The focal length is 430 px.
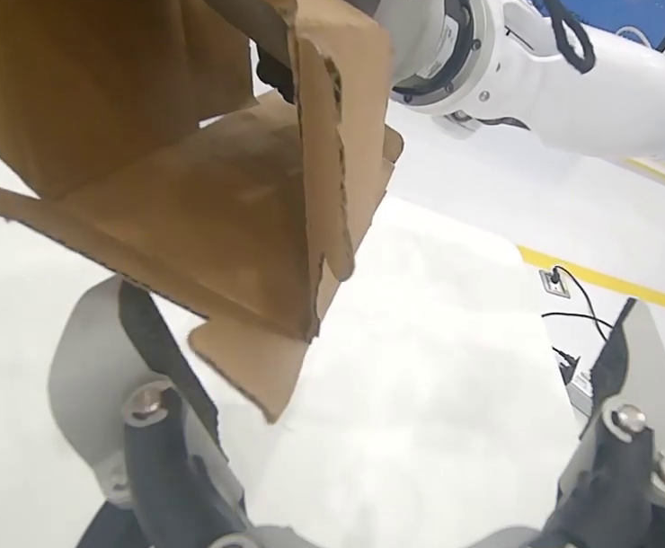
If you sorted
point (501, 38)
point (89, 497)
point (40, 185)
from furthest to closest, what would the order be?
1. point (89, 497)
2. point (501, 38)
3. point (40, 185)

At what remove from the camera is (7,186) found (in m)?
0.39

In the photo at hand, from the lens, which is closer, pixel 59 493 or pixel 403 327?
pixel 59 493

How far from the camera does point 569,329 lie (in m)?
1.46

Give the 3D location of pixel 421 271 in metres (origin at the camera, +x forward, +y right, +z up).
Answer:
(0.494, 0.103, 0.003)

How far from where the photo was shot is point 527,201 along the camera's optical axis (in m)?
2.08

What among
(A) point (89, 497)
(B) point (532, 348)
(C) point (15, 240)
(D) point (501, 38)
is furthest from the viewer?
(B) point (532, 348)

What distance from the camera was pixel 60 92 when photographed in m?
0.12

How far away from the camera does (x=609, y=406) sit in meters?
0.07

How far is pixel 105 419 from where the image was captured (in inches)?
3.24

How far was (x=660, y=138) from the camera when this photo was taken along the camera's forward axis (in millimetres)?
289

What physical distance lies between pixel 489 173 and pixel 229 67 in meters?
2.23

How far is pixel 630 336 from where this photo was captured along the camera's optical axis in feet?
0.31

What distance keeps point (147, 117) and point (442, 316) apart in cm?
37.1

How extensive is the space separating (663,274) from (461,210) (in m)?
1.13

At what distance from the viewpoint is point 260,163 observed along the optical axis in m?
0.15

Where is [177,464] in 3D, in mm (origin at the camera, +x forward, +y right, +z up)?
(72, -25, -31)

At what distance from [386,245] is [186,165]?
1.247 ft

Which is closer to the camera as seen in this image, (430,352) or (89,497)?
(89,497)

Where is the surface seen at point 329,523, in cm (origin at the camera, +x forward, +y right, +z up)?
(28.6, -0.3, -16.7)

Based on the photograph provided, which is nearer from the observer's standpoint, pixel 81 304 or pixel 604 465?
pixel 604 465

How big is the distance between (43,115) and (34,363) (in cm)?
24.8

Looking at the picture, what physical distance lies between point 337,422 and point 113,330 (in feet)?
0.90
